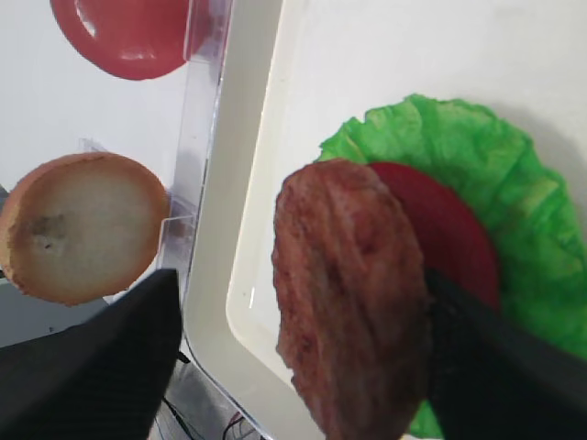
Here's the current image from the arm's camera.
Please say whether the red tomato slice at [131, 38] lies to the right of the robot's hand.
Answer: no
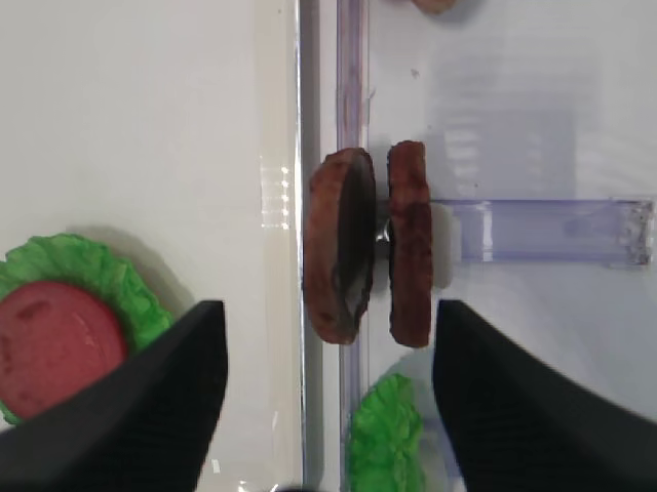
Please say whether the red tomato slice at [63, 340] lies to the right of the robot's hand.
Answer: no
